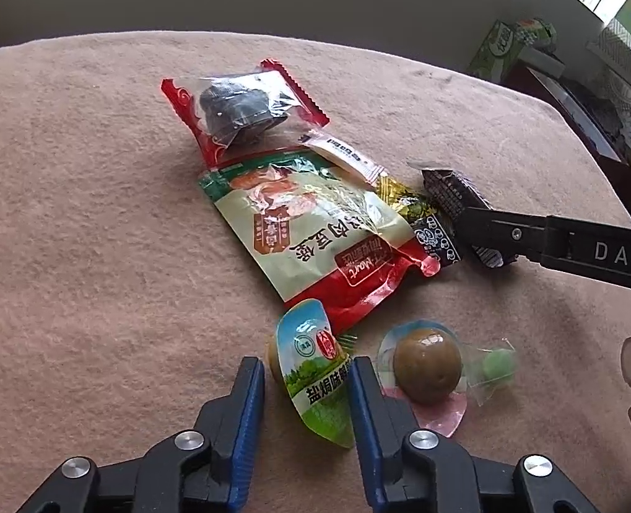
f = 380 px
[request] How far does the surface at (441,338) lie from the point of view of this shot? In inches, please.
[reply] 5.4
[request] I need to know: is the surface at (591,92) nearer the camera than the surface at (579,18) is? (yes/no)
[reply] No.
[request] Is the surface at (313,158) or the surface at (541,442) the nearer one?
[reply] surface at (541,442)
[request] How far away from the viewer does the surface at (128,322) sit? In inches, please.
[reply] 4.8
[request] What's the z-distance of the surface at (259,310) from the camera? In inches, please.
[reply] 5.5
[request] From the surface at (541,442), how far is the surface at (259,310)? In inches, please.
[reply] 5.6
